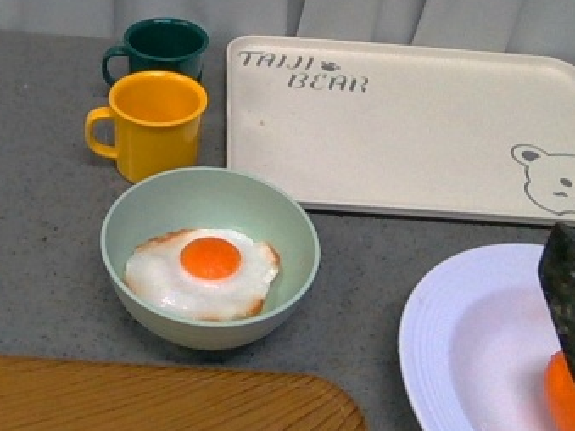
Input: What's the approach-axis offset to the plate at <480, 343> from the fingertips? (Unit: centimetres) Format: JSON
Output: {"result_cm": 21.3}
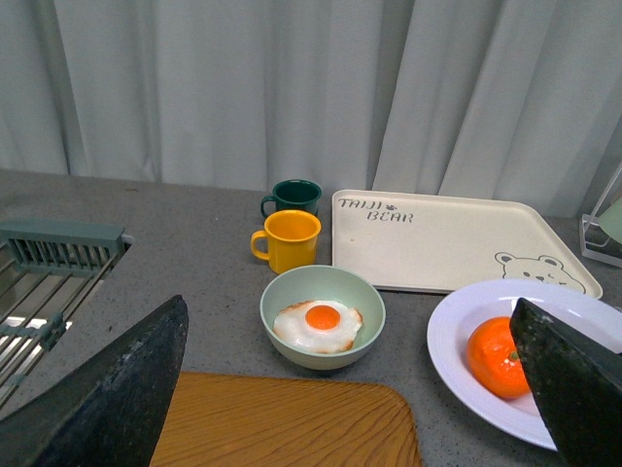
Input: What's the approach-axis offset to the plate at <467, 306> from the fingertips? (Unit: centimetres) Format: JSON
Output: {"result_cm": 28.1}
